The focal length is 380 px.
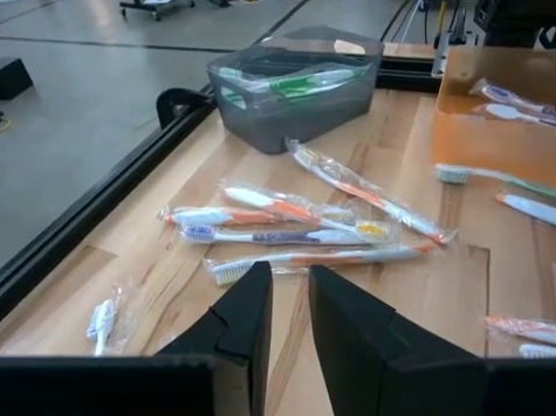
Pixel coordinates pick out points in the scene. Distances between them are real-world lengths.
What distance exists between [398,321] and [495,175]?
363 millimetres

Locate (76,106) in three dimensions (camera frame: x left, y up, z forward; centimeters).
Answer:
(141.7, 71.1, 257.6)

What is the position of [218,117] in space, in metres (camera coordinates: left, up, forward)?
(0.085, 0.127, 0.531)

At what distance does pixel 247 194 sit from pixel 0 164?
7.758 ft

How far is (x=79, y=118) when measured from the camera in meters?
2.442

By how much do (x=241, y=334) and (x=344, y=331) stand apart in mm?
22

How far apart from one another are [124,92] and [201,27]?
1389mm

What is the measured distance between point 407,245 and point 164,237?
8.77 inches

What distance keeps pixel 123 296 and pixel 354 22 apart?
354.3 centimetres

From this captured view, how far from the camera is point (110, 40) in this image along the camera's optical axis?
140.82 inches

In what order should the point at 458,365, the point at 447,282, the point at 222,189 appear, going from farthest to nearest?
the point at 222,189 > the point at 447,282 > the point at 458,365

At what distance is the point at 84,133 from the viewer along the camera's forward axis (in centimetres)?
228.9

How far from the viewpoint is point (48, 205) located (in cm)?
179.7

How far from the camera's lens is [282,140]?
0.447m

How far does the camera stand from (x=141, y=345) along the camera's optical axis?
0.279 metres

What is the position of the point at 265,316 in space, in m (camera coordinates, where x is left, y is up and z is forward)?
(0.003, -0.022, 0.078)

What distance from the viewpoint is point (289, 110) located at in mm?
438

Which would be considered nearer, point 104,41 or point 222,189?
point 222,189

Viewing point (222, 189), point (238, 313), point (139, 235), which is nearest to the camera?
point (238, 313)

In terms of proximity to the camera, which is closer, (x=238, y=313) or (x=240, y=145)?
(x=238, y=313)

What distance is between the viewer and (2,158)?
2149mm

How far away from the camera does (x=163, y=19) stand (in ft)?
12.974

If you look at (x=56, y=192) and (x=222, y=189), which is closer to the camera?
(x=222, y=189)
